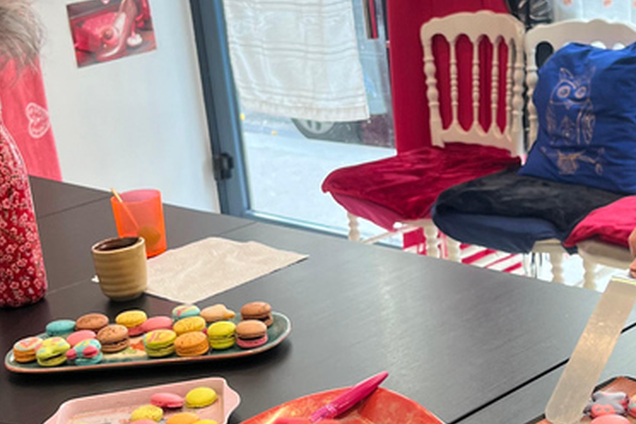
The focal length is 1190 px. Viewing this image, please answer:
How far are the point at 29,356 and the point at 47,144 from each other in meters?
2.91

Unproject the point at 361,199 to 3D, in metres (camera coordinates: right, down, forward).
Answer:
(0.14, -0.04, 3.76)

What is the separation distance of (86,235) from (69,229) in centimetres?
7

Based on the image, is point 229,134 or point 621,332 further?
point 229,134

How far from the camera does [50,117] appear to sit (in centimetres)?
468

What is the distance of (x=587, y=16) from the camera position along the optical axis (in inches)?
149

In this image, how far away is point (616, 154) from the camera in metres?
3.36

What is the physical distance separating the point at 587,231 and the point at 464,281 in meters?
1.19

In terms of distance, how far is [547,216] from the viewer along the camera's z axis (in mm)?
3259

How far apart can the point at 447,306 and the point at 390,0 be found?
2426 millimetres

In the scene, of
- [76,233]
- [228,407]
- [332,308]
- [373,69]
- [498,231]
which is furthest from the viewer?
[373,69]

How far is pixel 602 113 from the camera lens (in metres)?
3.38

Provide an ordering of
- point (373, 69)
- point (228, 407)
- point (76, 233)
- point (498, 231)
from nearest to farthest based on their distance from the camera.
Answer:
point (228, 407)
point (76, 233)
point (498, 231)
point (373, 69)

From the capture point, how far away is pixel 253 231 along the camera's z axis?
2.39 metres

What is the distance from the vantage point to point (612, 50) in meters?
3.46

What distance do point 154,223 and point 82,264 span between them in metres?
0.16

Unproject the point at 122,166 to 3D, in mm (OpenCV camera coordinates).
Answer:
(-799, -186, 4960)

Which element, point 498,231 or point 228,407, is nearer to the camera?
point 228,407

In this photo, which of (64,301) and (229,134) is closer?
(64,301)

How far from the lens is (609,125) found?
337 centimetres

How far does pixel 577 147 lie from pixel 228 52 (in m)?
2.12

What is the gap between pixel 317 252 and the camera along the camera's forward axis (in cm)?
223

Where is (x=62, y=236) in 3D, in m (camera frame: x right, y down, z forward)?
(-0.52, 0.05, 2.48)
